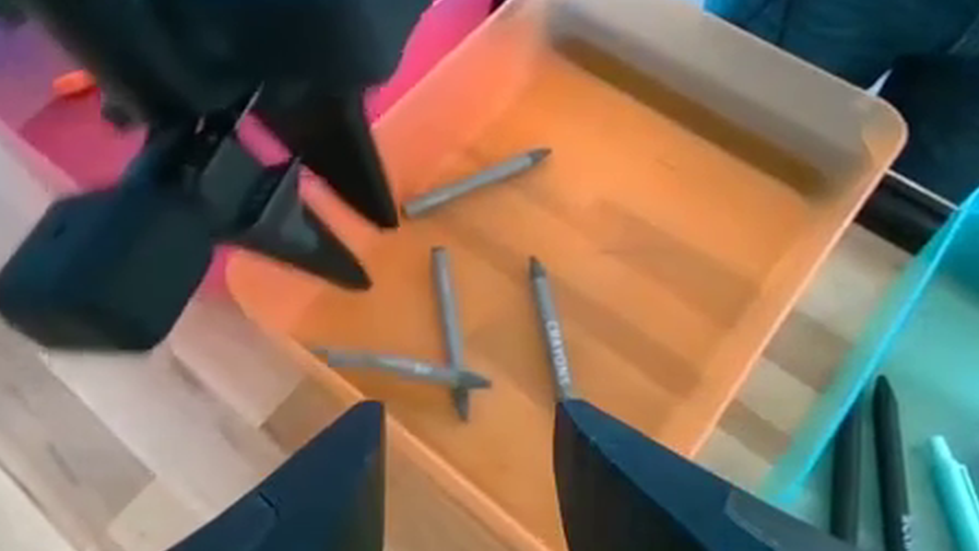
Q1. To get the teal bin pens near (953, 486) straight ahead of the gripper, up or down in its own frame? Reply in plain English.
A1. To aim directly at the teal bin pens near (953, 486), the end effector must shift, in its own frame, down.

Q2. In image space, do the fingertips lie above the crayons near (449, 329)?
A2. No.

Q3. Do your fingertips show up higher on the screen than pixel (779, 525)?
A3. Yes.

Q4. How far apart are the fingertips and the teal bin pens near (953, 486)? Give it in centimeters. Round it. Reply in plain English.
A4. The straight-line distance between the gripper tips and the teal bin pens near (953, 486) is 30 cm.

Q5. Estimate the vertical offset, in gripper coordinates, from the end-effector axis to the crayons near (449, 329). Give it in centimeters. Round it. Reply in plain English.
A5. The gripper's vertical error to the crayons near (449, 329), expressed in its own frame, is 7 cm down.

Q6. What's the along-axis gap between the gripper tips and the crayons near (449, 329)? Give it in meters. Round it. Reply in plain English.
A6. The forward offset of the crayons near (449, 329) from the gripper's fingertips along the gripper's pointing direction is 0.22 m.

